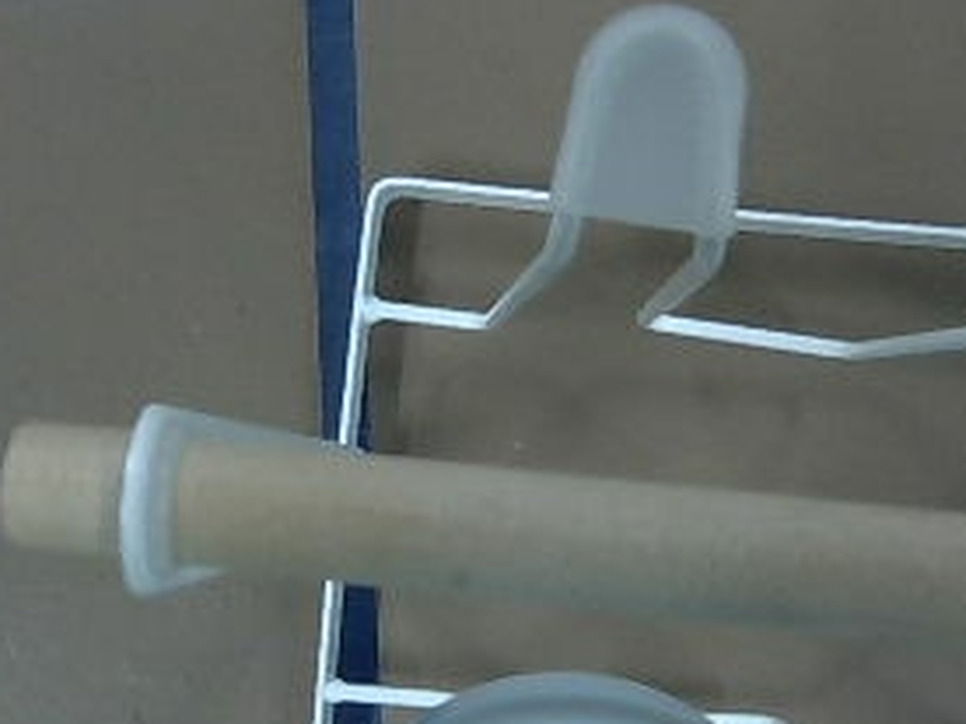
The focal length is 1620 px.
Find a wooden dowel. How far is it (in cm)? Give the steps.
Position in the image: (712, 554)
Opposite edges: (871, 626), (883, 508)
Size in pixels = sqrt((883 - 871)^2 + (626 - 508)^2) = 119 px
Physical size ≈ 1.2 cm
Depth = focal length * physical size / size in pixels = 1620 * 1.2 / 119 = 16.3 cm
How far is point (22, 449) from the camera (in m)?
0.165
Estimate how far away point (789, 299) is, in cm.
33.4
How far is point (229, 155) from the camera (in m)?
0.343
